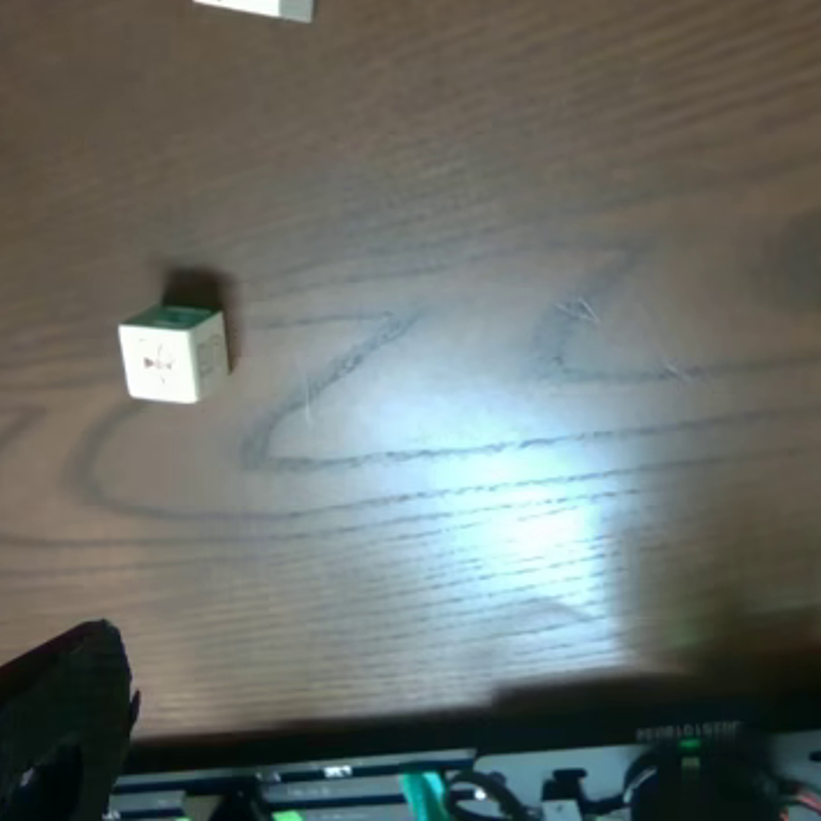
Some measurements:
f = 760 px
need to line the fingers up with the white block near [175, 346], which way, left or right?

Left

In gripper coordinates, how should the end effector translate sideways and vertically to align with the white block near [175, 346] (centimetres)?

Left: 12.0 cm, down: 3.0 cm

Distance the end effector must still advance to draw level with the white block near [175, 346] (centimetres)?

19.8 cm

